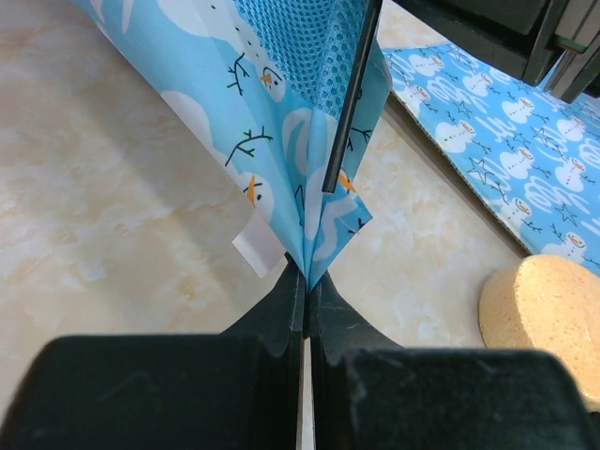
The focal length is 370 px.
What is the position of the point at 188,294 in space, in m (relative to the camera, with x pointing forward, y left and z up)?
(0.222, 0.070, -0.042)

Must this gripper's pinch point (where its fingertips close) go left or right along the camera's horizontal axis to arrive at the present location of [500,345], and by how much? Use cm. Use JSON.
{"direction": "right", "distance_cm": 1.7}

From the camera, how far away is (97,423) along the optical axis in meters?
0.030

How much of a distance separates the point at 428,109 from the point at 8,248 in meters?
0.349

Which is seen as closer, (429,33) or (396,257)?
(396,257)

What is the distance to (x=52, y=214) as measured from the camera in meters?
0.222

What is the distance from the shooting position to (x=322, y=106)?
0.121 meters

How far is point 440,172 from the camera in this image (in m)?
0.349

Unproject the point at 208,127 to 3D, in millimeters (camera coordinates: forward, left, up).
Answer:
(125, 33, 34)

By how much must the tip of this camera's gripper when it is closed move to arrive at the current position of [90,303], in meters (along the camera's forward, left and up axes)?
(0.054, 0.121, -0.024)

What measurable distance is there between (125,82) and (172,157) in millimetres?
84

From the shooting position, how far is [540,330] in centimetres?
23.8

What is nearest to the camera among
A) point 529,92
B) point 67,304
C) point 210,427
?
point 210,427

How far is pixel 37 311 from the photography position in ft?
0.637

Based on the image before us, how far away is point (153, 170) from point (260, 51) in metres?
0.157

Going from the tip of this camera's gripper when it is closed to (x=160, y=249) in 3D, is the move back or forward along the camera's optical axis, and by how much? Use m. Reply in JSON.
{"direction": "forward", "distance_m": 0.082}

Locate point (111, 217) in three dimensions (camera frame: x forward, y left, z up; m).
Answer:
(0.232, 0.123, 0.006)

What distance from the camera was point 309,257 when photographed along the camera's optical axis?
0.386ft

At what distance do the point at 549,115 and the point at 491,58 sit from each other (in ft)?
1.393

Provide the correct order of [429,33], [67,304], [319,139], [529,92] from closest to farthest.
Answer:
1. [319,139]
2. [67,304]
3. [529,92]
4. [429,33]

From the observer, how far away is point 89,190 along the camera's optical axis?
23.6cm

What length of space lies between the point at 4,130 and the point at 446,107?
0.372 m

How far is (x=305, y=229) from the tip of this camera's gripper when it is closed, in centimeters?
3.5

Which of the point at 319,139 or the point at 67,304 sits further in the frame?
the point at 67,304

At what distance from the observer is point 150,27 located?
0.125 metres

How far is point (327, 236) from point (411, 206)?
8.42 inches

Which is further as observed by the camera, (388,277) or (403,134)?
(403,134)
